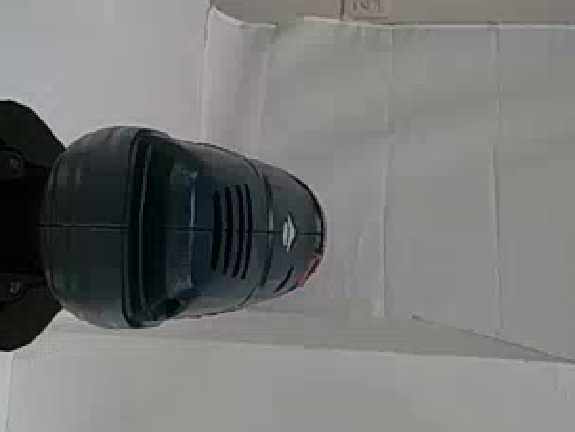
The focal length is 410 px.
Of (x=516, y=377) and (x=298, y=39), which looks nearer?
(x=516, y=377)

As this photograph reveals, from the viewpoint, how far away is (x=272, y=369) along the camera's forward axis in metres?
0.284

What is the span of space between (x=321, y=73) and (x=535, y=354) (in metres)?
0.753

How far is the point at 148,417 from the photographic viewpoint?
27.8 centimetres

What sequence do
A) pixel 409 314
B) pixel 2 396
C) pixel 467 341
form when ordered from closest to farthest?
pixel 2 396
pixel 467 341
pixel 409 314

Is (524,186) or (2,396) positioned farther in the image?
(524,186)

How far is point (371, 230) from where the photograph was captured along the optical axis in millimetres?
875

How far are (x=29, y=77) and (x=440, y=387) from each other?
374mm

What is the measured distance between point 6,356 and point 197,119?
64.3 centimetres

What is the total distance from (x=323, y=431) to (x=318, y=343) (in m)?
0.059

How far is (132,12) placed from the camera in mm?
499

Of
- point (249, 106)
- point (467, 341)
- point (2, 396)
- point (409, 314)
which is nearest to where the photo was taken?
point (2, 396)

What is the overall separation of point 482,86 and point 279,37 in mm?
455

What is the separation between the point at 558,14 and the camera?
106.8 cm

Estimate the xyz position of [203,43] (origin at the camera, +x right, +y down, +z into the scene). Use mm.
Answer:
(-184, -375, 885)

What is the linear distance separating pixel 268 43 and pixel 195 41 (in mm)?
190

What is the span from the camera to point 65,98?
0.351 m

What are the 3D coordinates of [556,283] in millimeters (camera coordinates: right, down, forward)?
(533, 136, 866)

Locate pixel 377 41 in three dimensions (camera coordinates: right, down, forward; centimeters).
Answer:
(19.7, -39.0, 94.9)

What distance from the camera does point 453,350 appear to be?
30.8 centimetres

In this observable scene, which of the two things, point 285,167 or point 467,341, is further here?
point 285,167

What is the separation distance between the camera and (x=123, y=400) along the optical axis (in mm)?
280

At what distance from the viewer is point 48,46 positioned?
32.5 cm
